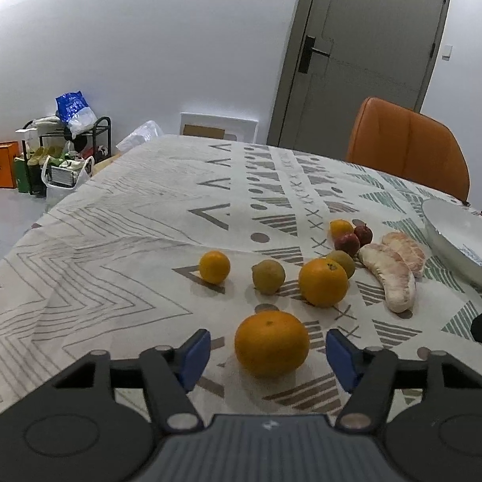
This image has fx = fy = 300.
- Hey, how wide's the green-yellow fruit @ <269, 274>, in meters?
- Around 0.026 metres across.
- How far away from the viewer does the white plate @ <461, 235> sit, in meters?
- Close to 0.404 metres.
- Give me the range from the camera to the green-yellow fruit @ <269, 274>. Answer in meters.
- Approximately 0.224 metres.
